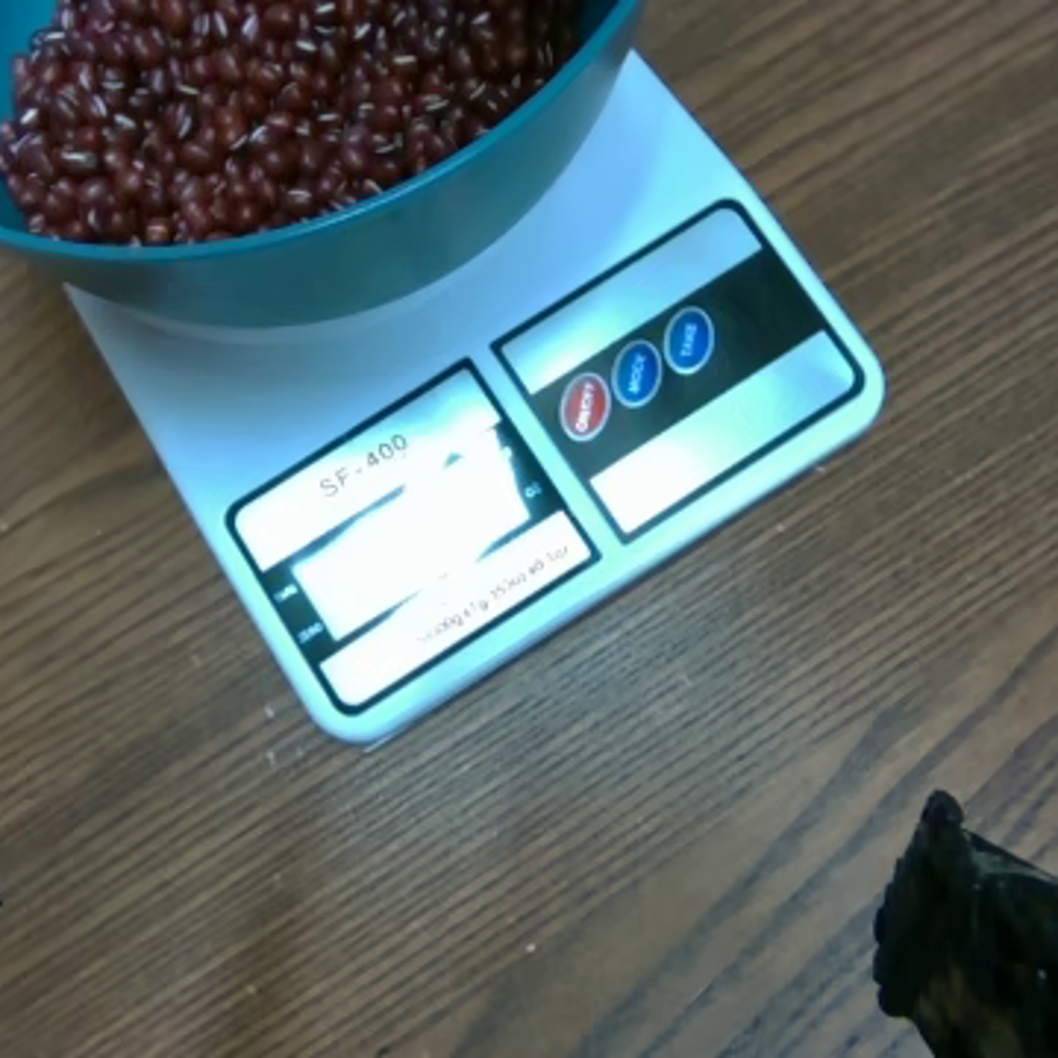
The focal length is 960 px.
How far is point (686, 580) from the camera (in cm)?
22.3
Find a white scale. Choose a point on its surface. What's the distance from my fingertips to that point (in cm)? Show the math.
Where the fingertips would meet: at (444, 870), depth ≈ 9.5 cm
White scale: at (459, 454), depth ≈ 21.7 cm
Forward = object depth - fingertip depth = 21.7 - 9.5 = 12.2 cm
Right of the fingertips ≈ 0.2 cm
Down from the fingertips ≈ -5.2 cm
Total distance = √(forward² + right² + down²) = √(12.2² + 0.2² + (-5.2)²) = 13.3 cm
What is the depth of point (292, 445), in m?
0.221
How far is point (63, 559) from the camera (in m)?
0.242
